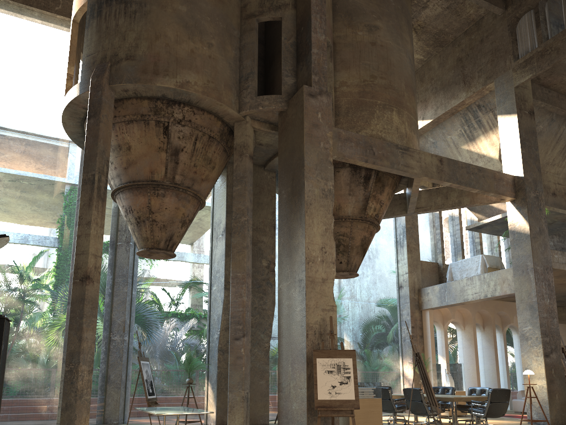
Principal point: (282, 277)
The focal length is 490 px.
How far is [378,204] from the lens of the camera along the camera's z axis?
39.4 feet

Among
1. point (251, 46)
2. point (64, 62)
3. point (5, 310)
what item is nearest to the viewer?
point (251, 46)

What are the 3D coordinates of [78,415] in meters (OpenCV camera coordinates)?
(-3.22, 2.16, 7.67)

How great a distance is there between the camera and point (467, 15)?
47.0ft

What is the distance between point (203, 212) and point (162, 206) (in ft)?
137

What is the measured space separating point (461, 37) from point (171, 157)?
10736mm

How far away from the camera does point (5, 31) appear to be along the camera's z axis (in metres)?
24.9

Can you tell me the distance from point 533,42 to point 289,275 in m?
10.1

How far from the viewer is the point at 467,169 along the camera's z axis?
476 inches

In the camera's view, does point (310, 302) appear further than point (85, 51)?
No

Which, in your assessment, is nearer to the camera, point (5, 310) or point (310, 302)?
point (310, 302)

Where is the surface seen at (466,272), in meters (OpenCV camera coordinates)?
(5.80, -0.18, 15.38)

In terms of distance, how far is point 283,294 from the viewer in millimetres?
9065

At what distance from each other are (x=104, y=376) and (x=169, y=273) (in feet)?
49.8

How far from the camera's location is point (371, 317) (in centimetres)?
5814

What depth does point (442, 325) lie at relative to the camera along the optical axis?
16.6 metres

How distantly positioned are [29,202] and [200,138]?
1630 inches

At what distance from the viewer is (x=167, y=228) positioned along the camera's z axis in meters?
10.00

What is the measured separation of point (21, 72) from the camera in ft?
81.4

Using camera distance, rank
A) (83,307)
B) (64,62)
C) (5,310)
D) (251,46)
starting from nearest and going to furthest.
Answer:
(83,307) < (251,46) < (64,62) < (5,310)

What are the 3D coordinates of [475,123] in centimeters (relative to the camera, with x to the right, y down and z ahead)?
(603, -483, 1520)

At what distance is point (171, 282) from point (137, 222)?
44.2m

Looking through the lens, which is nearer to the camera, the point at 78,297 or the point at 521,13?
the point at 78,297
